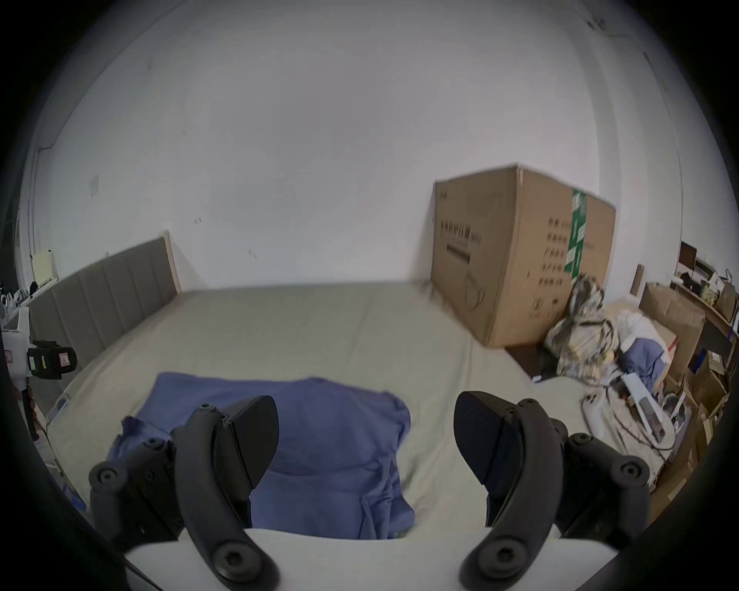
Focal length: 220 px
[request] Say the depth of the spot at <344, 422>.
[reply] Approximately 12.1 inches
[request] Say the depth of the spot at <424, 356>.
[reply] Approximately 17.7 inches
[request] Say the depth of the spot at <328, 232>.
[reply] Approximately 32.0 inches
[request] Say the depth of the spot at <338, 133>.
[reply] Approximately 25.4 inches
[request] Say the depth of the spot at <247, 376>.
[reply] Approximately 16.3 inches
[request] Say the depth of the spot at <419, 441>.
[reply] Approximately 11.4 inches
